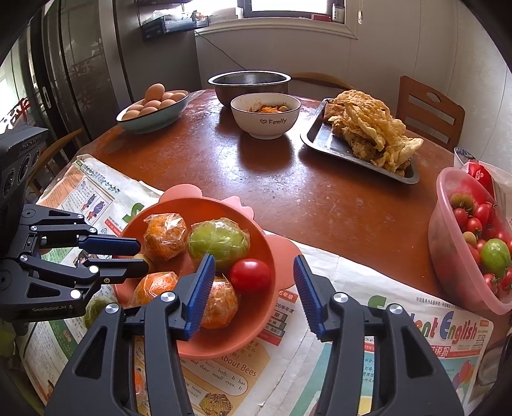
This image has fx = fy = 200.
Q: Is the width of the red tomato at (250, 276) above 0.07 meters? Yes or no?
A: no
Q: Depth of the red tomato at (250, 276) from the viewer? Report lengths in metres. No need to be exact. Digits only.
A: 0.13
